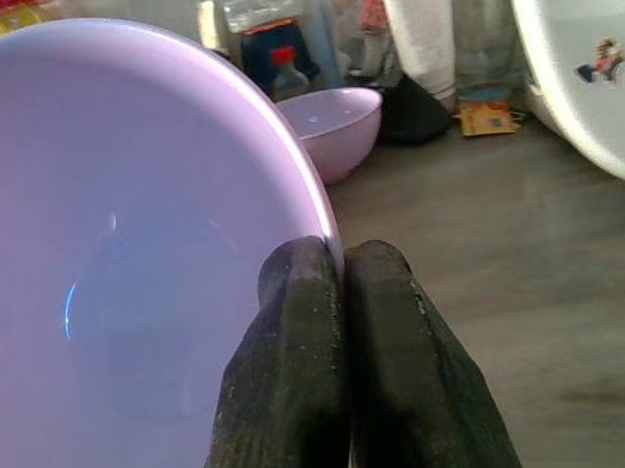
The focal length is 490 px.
Quick one: depth of the spot at pixel (173, 284)?
[A] 25.4 centimetres [B] 14.3 centimetres [C] 45.2 centimetres [D] 80.3 centimetres

B

Quick one: depth of the spot at pixel (541, 165)?
[A] 26.7 centimetres [B] 39.7 centimetres

B

Quick one: depth of the spot at pixel (386, 7)?
[A] 221.8 centimetres [B] 49.2 centimetres [C] 23.2 centimetres [D] 104.5 centimetres

B

Quick one: depth of the spot at pixel (294, 7)?
[A] 28.8 centimetres [B] 53.8 centimetres

B

Quick one: depth of the spot at pixel (620, 106)?
[A] 29.8 centimetres [B] 63.9 centimetres

A

Quick one: depth of the spot at pixel (314, 190)?
[A] 18.4 centimetres [B] 9.2 centimetres [C] 2.3 centimetres [D] 4.6 centimetres

B

the depth at the spot at pixel (286, 195)?
[A] 105.6 centimetres [B] 48.9 centimetres [C] 22.6 centimetres [D] 10.5 centimetres

D

Tell me how far it is between the spot at pixel (620, 106) and the spot at pixel (286, 195).
[A] 93.8 centimetres [B] 27.7 centimetres [C] 172.6 centimetres [D] 51.0 centimetres

B

